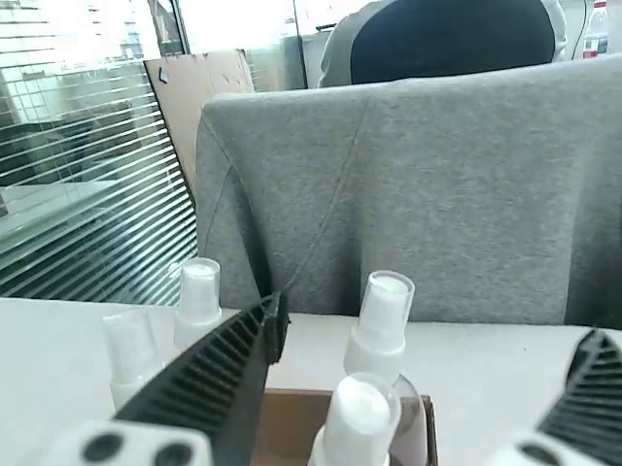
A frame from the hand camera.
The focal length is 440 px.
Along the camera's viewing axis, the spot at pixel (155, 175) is 45.4 inches out.
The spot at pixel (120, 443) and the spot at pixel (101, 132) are 42.2 inches apart.
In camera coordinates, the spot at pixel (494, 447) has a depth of 10.5 inches.
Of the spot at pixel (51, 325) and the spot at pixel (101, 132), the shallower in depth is the spot at pixel (51, 325).
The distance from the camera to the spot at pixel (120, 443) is 2.8 inches.
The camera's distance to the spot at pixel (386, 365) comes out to 6.8 inches.
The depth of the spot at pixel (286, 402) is 10.3 inches.
